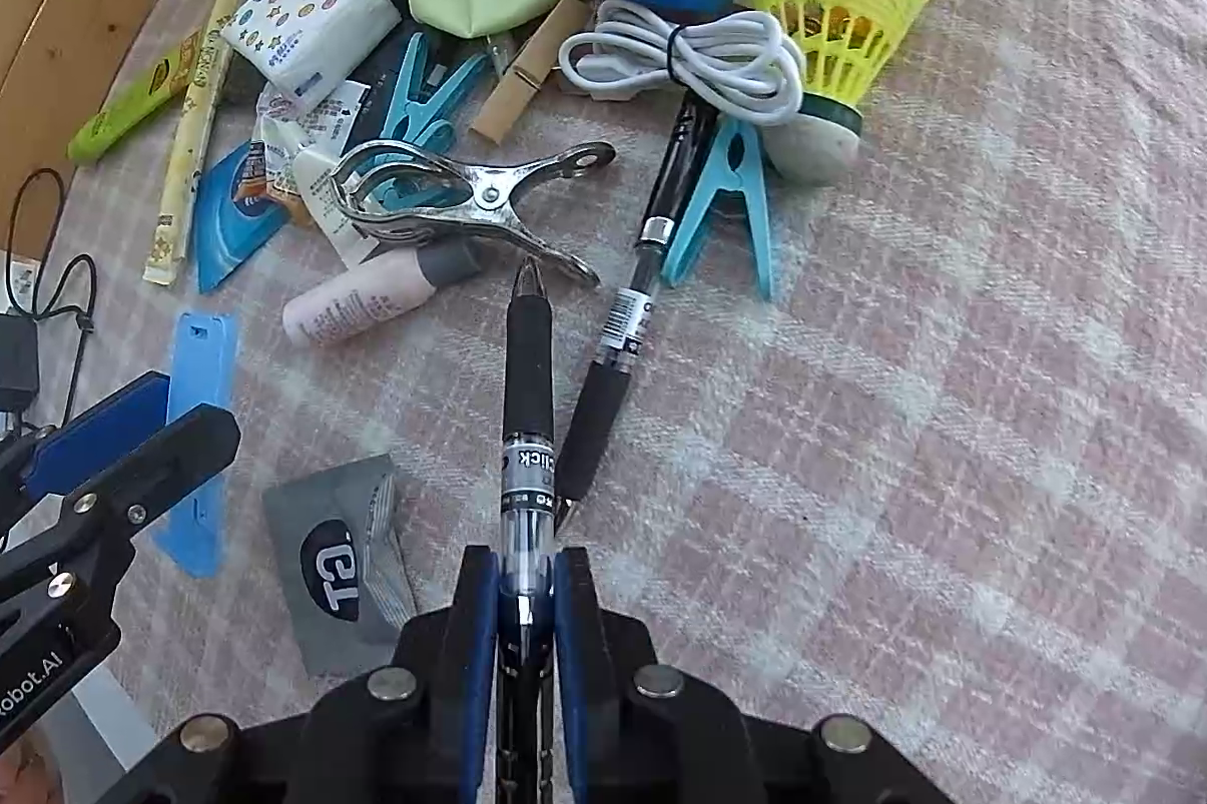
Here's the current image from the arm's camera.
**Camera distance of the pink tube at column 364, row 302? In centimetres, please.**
20.4 centimetres or so.

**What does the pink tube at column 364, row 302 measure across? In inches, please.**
Just about 0.9 inches.

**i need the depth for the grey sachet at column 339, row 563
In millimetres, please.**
209 millimetres, roughly.

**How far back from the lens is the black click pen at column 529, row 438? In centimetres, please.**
The black click pen at column 529, row 438 sits about 12.2 centimetres away.

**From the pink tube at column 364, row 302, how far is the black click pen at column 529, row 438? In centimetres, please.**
They're about 10.7 centimetres apart.

